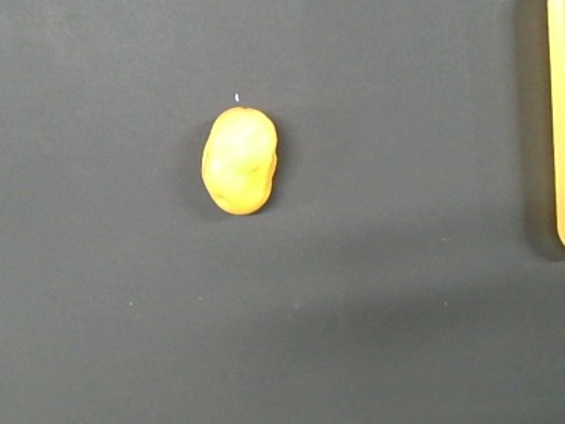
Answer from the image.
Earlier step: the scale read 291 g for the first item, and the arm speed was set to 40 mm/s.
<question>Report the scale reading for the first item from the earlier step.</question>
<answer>291 g</answer>
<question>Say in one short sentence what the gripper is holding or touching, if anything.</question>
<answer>No gripper is visible, and nothing is seen being held or touched.</answer>
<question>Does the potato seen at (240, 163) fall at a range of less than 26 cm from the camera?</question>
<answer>No</answer>
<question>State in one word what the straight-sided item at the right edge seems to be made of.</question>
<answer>Plastic</answer>
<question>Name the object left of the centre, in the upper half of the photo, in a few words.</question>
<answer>A yellow, potato-shaped object</answer>
